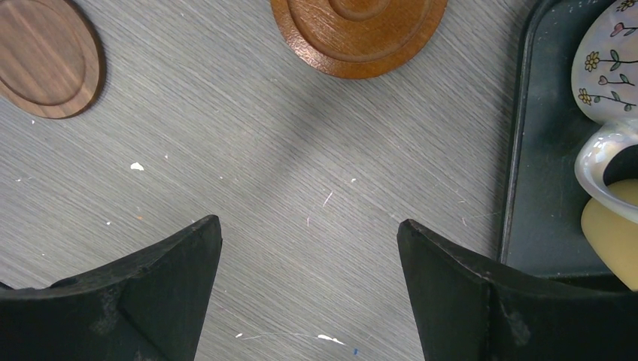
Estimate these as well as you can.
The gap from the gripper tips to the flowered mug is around 18.9 cm.
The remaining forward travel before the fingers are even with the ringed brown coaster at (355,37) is 12.2 cm.
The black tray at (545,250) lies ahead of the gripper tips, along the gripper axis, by 4.6 cm.
